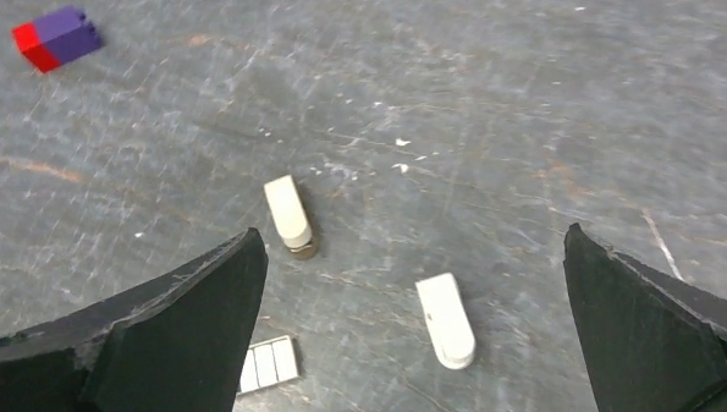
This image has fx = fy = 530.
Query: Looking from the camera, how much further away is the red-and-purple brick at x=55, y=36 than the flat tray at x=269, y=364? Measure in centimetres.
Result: 11.1 cm.
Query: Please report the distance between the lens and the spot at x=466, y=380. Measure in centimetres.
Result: 37.6 cm.
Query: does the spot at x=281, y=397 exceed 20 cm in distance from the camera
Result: Yes.
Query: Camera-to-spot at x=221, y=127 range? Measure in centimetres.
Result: 48.0 cm.
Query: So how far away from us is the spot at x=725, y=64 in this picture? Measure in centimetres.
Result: 45.6 cm.
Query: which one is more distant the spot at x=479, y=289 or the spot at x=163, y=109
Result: The spot at x=163, y=109.
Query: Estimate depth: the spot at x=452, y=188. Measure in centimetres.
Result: 43.5 cm.
